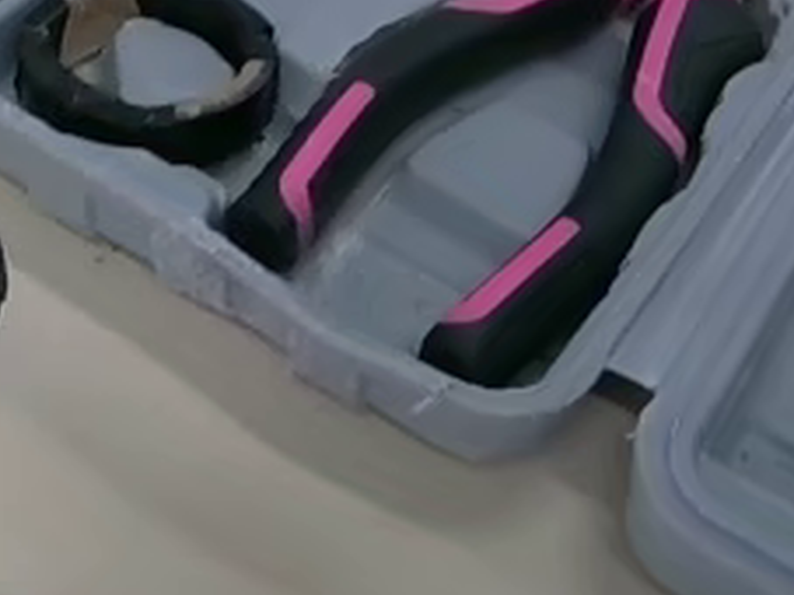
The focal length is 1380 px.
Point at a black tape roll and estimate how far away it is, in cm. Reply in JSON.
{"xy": [78, 19], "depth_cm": 24.1}
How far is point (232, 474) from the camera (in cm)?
20.0
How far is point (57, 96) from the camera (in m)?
0.221
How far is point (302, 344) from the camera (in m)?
0.195
